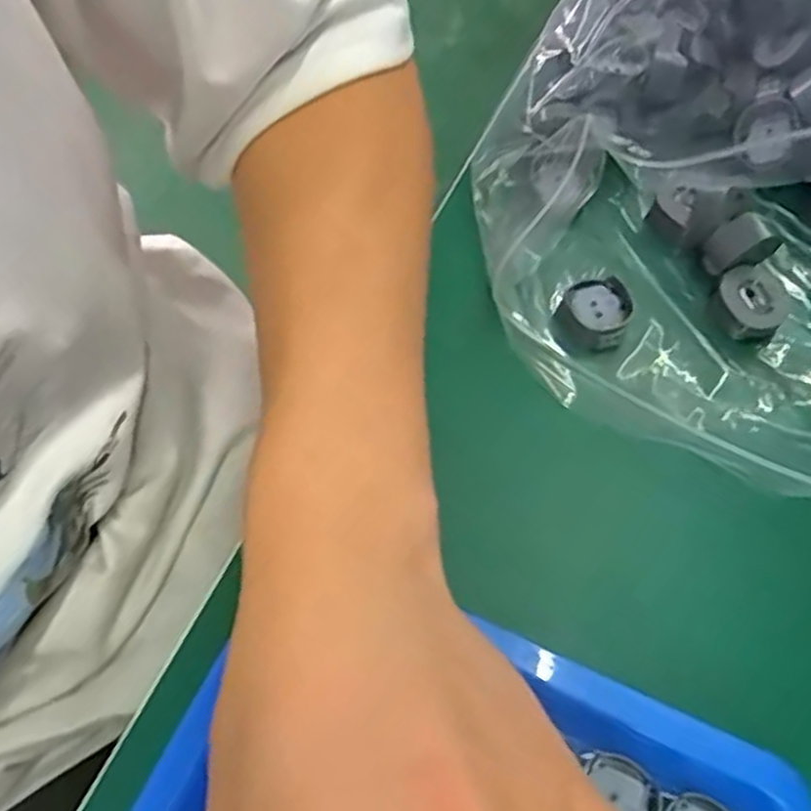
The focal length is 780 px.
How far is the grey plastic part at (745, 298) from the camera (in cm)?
30.6
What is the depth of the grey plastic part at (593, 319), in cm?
30.5
